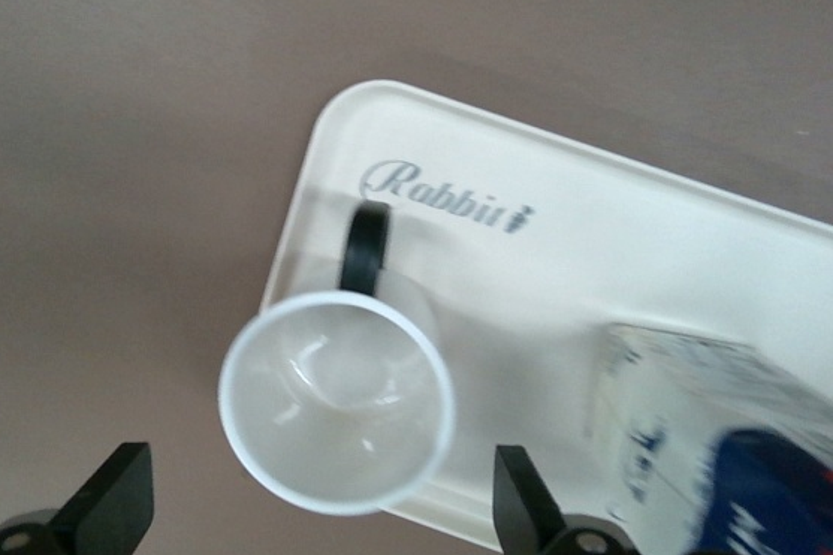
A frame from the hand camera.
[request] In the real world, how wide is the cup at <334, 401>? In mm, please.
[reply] Around 120 mm
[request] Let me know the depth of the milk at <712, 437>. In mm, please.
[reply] Around 197 mm
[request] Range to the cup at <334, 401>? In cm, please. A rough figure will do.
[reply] Around 32 cm
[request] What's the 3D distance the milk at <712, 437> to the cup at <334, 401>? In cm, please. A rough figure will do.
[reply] Around 19 cm
